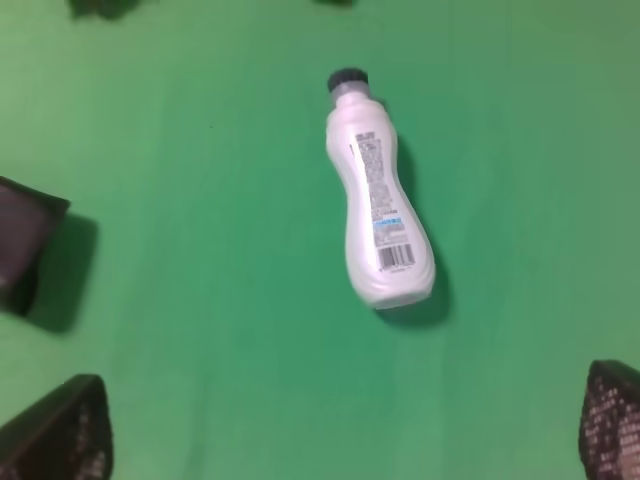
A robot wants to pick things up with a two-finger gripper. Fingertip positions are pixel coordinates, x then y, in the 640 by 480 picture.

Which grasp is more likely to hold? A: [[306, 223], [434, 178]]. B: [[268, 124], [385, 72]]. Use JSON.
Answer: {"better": "A", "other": "off_balance"}

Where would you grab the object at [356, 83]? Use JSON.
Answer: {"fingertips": [[324, 201], [413, 183]]}

